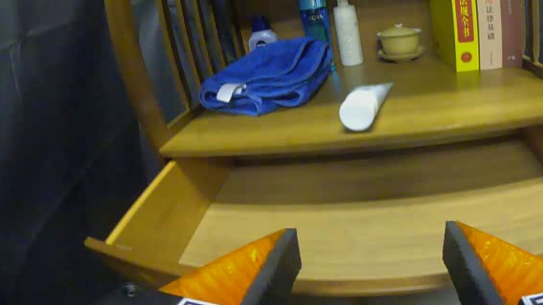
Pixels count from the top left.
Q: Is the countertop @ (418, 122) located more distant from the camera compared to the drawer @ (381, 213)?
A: no
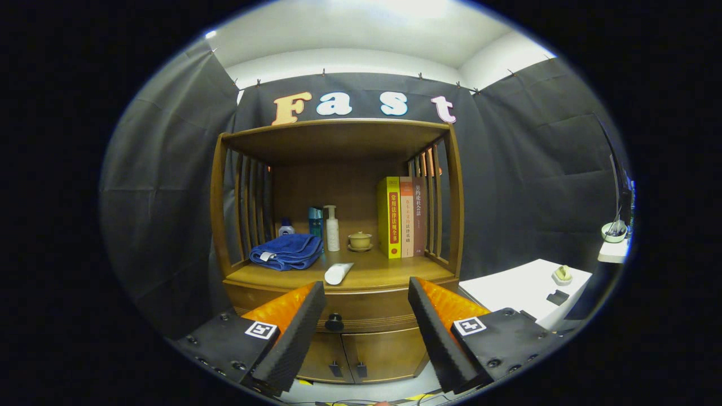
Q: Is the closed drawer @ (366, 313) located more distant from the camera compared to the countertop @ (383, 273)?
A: no
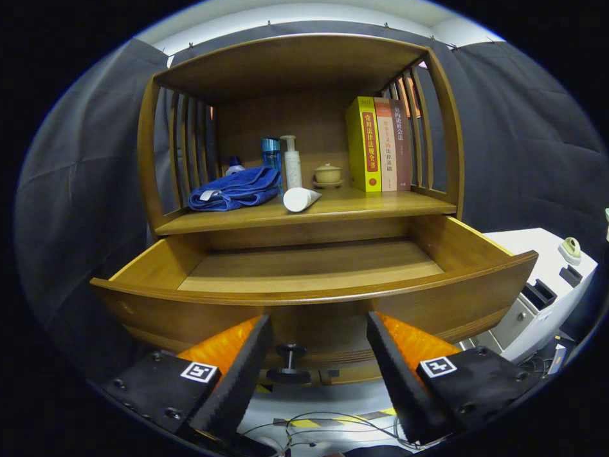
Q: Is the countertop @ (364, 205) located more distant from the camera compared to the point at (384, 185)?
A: no
